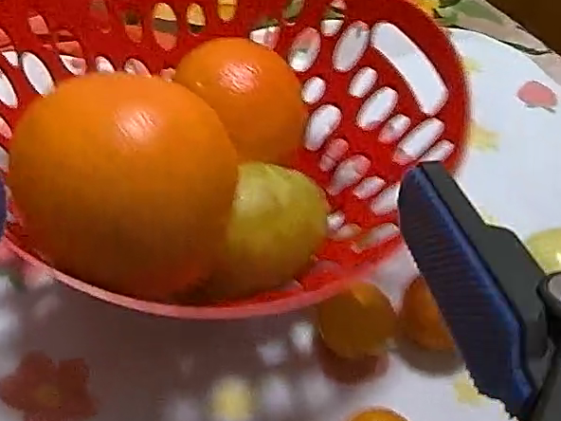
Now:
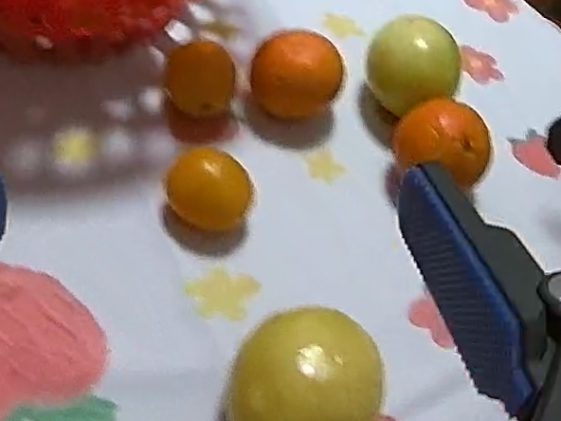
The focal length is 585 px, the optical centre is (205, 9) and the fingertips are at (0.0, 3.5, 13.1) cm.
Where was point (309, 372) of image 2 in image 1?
out of view
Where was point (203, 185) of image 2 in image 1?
out of view
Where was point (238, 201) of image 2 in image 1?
out of view
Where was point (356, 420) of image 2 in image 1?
out of view
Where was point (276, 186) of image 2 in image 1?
[428, 417]
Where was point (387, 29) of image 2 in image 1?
[533, 247]
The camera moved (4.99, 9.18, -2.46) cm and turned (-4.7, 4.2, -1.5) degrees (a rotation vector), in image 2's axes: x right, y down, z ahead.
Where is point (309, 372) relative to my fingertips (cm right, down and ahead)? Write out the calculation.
Same point in image 1: out of view, so can't triangulate
Depth ≈ 13.9 cm
Right of the camera ≈ 2.9 cm
Down from the camera ≈ 10.2 cm
Offset = (right, down, depth) - fingertips = (2.9, 10.2, 13.9) - (0.0, 3.5, 13.1) = (2.9, 6.7, 0.8) cm
Between the fingers? no
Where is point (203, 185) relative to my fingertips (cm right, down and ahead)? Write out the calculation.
Same point in image 1: out of view, so can't triangulate
Depth ≈ 21.4 cm
Right of the camera ≈ -0.1 cm
Down from the camera ≈ 6.6 cm
Offset = (right, down, depth) - fingertips = (-0.1, 6.6, 21.4) - (0.0, 3.5, 13.1) = (-0.1, 3.1, 8.3) cm
Between the fingers? no
